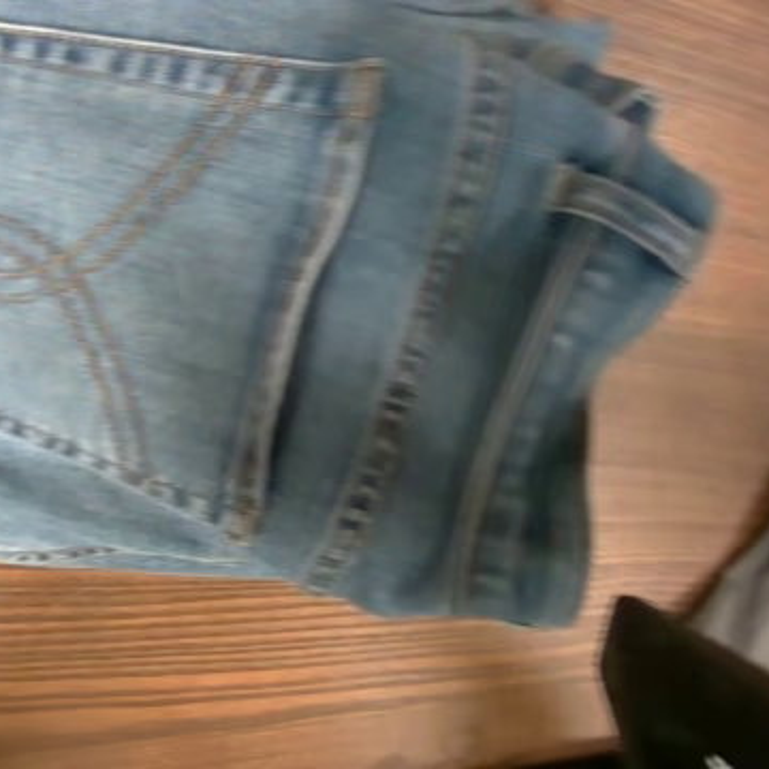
quick one: wrist camera frame, up or down for the fingers to point at the jeans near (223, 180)
up
How much farther forward along the tool axis is the jeans than the fingertips? Report lengths in centimetres. Round it.
approx. 14 cm
Tell me whether the jeans sits left of the fingers. Return a boolean.
true
